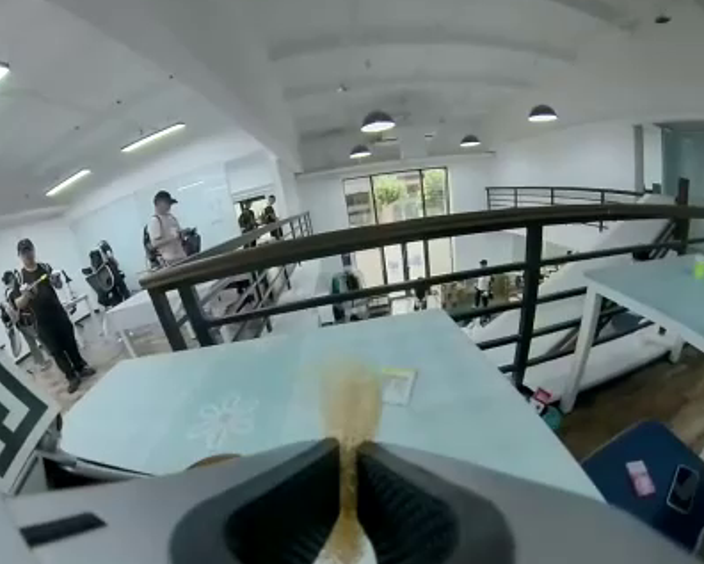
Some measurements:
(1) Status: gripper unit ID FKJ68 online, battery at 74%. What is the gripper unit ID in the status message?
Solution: FKJ68
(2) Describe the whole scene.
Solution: A gripper holds a tan, brush-like item over a pale blue-green table on the upper level of a bright white room. Beyond the table is a dark railing, with a lower floor and tall windows past it. Several people are standing around, including some on the left wearing caps.
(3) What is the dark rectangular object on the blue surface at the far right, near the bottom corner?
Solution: A smartphone
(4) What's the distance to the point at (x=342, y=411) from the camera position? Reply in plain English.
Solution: Somewhere near 0.10m.
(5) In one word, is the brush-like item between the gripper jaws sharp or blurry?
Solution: Blurry
